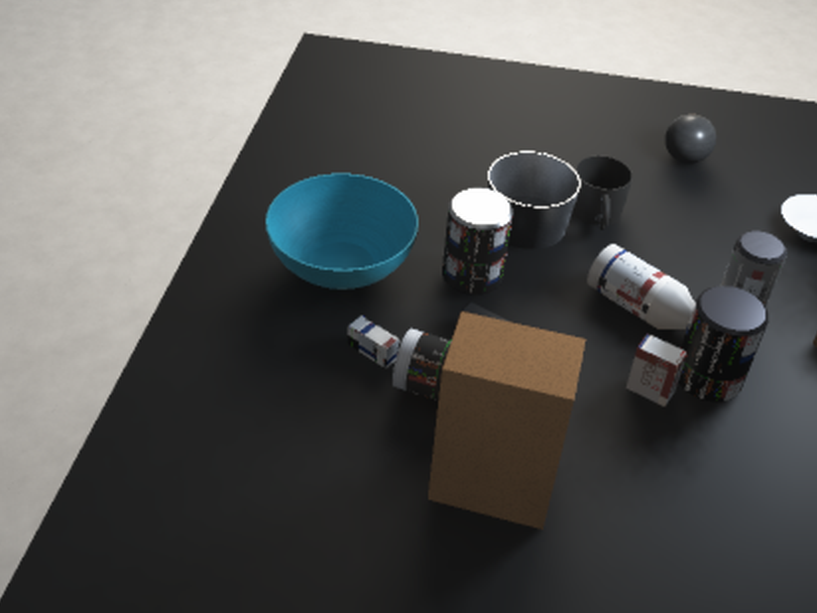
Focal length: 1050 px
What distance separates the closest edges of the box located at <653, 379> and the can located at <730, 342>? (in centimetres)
1.0 centimetres
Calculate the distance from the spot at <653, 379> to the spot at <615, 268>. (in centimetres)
15.5 centimetres
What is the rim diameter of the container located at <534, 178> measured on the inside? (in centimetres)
11.2 centimetres
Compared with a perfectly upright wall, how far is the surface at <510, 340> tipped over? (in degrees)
90 degrees
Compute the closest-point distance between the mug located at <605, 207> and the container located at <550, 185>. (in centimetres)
0.8 centimetres
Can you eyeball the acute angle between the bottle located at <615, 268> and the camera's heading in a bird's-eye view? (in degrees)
48 degrees
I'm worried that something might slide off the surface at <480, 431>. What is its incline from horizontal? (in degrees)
90 degrees
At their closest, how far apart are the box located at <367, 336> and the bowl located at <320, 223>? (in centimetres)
3.8 centimetres
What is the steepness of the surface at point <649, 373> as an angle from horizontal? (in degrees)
90 degrees
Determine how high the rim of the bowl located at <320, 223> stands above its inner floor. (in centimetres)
7.0 centimetres
